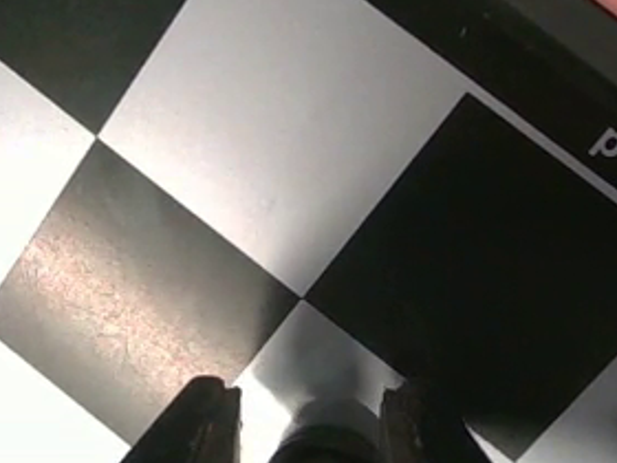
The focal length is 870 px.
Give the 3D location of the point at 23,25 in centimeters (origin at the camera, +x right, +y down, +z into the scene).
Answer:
(-3.5, -2.5, 10.2)

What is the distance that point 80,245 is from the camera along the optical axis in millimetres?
109

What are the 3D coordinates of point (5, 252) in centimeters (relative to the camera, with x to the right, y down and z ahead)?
(-3.9, 0.2, 11.2)

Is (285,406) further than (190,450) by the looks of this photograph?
Yes

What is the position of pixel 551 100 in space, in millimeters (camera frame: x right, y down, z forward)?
(26, -14, 92)

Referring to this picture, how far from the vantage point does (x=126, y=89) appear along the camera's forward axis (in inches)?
4.02

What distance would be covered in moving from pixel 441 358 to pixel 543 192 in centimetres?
2.3

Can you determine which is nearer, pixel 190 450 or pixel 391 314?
pixel 190 450

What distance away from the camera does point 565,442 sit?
0.10 metres

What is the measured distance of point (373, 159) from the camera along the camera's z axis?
0.322 feet

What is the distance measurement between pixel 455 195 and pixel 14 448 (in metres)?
0.07

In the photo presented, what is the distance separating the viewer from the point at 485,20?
0.09m

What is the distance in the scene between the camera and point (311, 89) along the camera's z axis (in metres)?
0.10

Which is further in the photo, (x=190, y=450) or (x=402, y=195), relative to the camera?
(x=402, y=195)

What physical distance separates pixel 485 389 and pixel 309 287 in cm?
2.4

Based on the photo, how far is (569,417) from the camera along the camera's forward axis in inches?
4.03

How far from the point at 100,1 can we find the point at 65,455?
0.06 m

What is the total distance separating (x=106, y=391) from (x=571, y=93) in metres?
0.07

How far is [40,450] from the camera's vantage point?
120 mm

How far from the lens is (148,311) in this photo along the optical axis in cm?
11.0

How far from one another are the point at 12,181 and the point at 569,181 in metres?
0.07
